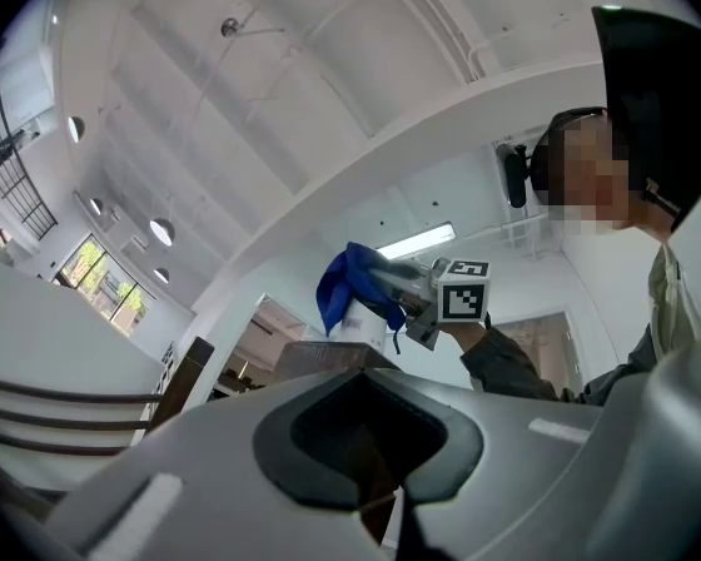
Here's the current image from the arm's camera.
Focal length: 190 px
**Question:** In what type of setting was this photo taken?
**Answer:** An indoor room with a high ceiling

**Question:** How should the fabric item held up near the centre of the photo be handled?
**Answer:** It should be gripped firmly by a fold and moved slowly so that its loose parts do not snag on anything.

**Question:** Tell me the distance from the viewpoint to point <233, 175>.
**Answer:** 2.63 metres

**Question:** When you look at this picture and think about how far things are from the camera, which would you say is nearer, the cloth seen at <349, 288> or point <386, 194>?
**Answer:** the cloth seen at <349, 288>

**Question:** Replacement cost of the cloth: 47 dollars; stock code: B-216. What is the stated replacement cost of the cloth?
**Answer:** 47 dollars

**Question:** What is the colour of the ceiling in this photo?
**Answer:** The ceiling is white.

